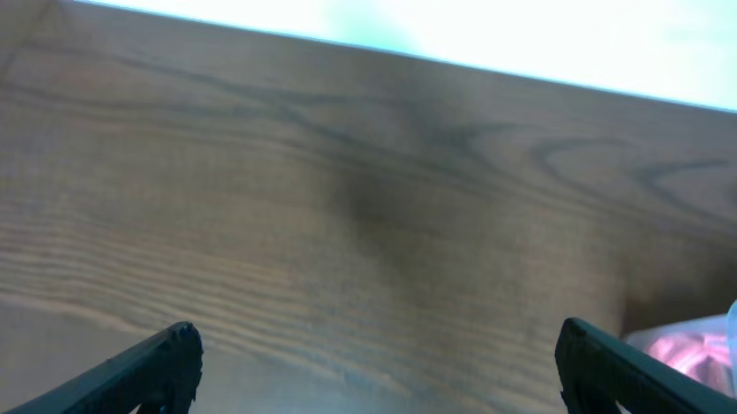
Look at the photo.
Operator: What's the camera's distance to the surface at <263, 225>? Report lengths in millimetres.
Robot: ~364 mm
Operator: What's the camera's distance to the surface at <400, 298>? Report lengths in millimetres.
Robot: ~342 mm
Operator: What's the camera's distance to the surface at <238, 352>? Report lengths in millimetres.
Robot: ~325 mm
